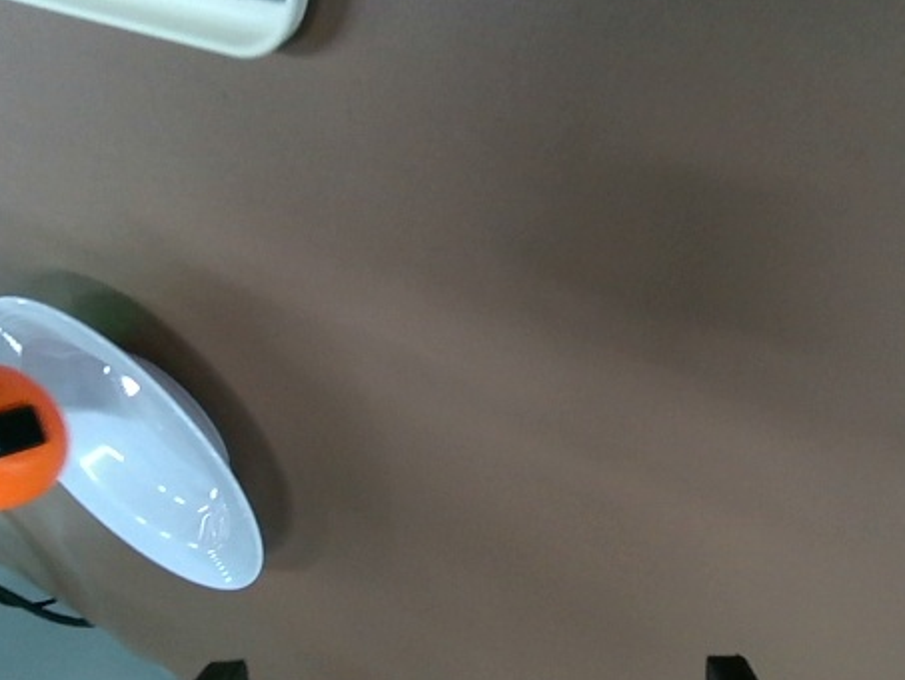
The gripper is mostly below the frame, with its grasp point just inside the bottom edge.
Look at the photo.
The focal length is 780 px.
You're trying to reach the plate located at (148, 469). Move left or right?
left
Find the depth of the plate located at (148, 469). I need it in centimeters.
50.8
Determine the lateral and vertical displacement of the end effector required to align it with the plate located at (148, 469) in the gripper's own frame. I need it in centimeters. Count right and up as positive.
(-23.9, -3.4)
